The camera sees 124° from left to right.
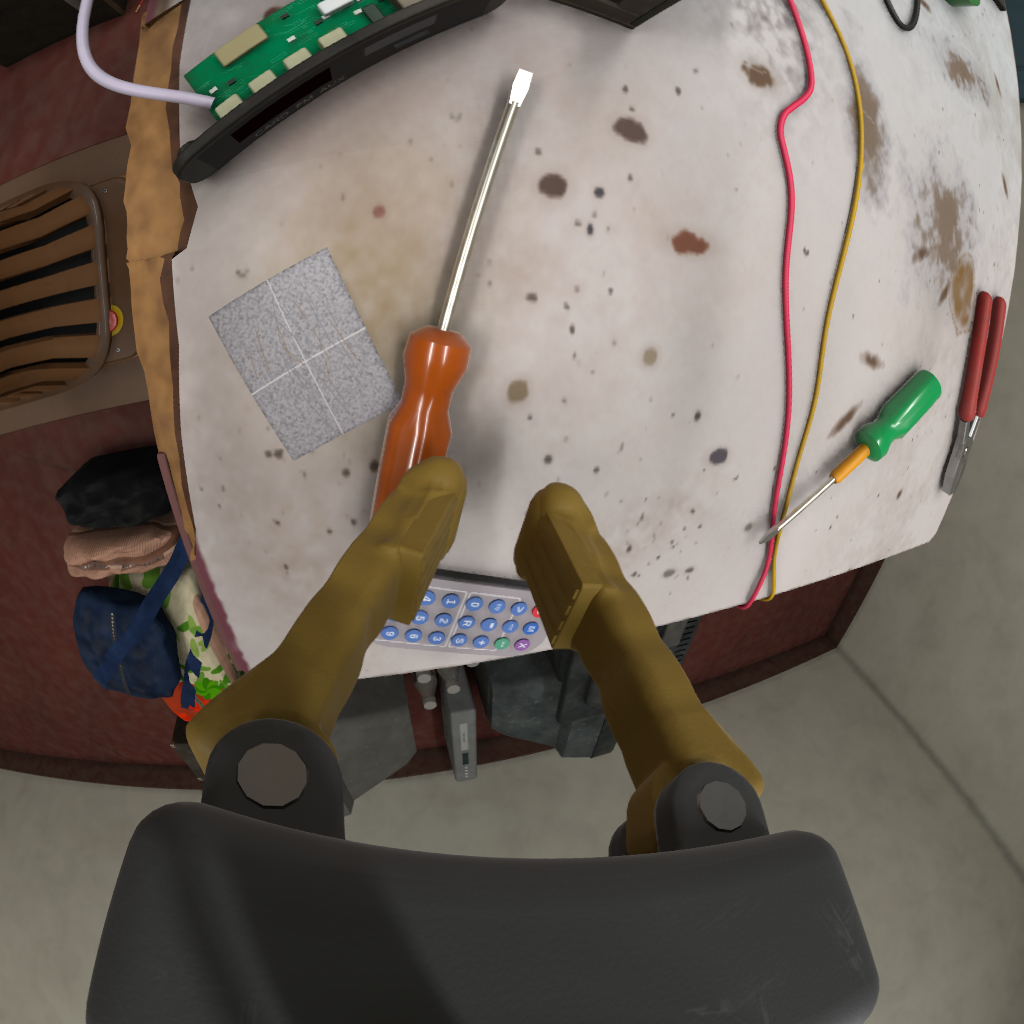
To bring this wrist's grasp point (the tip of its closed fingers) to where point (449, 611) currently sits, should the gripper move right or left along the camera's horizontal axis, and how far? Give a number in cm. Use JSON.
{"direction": "left", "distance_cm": 2.0}

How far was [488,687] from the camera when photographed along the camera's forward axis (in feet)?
3.671

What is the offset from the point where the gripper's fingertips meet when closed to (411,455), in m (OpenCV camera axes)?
(-0.024, -0.018, 0.002)

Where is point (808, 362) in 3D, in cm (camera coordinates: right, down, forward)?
(13.9, -7.0, 18.5)

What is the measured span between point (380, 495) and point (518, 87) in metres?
0.133

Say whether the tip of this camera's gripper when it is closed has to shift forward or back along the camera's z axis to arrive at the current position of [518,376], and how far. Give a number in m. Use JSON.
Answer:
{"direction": "forward", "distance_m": 0.019}

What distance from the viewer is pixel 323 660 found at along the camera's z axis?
68mm

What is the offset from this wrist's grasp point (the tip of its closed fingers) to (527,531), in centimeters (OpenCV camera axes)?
(1.0, 0.5, -0.6)

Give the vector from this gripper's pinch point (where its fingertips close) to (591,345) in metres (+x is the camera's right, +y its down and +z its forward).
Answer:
(0.033, -0.058, 0.020)

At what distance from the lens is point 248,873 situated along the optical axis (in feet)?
0.092

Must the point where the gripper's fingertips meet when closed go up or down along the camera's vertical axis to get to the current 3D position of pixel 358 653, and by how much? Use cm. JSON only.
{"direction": "down", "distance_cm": 2.4}

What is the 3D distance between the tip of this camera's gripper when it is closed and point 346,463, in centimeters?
5.5

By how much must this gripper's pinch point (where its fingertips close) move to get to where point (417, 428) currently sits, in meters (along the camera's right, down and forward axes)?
(-0.022, -0.025, -0.001)

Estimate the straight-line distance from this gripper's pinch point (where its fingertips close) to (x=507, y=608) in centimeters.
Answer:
7.4

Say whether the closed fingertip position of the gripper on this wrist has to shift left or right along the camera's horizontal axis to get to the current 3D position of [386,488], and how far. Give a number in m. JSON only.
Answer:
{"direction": "left", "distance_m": 0.033}

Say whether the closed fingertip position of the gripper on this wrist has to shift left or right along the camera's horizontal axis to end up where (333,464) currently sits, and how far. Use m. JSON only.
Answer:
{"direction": "left", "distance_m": 0.054}

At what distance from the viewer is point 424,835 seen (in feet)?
4.019

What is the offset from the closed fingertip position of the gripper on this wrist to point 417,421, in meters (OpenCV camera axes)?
(-0.022, -0.027, -0.001)
